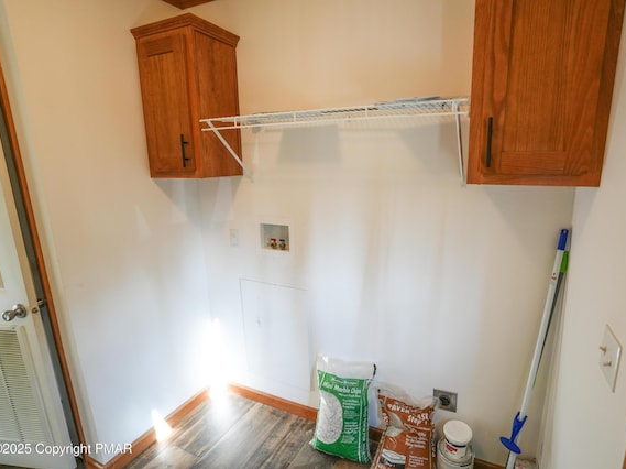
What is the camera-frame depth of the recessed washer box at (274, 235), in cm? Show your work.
Edge pixels: (260, 237), (289, 237)
Physical size parallel to the image plane ≈ 18.3 cm
Size in pixels = 289 - 260 = 29 px
Focal length ≈ 320 px
Distance from the camera = focal length × physical size / size in pixels = 320 × 18.3 / 29 = 201.9 cm
